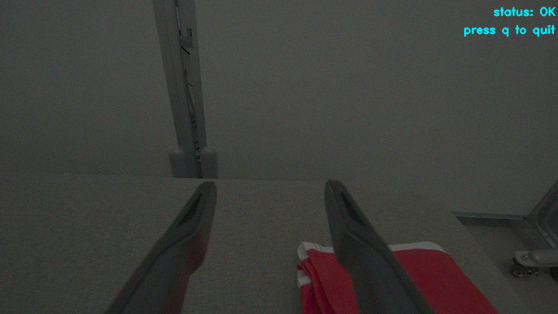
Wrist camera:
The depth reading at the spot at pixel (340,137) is 0.631 m.
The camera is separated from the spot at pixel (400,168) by 0.683 m.
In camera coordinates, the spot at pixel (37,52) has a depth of 0.495 m.
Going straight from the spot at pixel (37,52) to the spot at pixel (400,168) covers 0.836 m.
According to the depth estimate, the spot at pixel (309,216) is 0.320 m from the camera.
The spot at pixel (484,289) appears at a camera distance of 0.261 m.
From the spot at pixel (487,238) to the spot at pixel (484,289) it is 0.671 m.
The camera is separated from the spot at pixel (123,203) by 0.306 m.
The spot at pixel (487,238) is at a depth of 0.785 m.
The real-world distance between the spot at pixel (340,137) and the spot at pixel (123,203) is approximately 0.470 m.
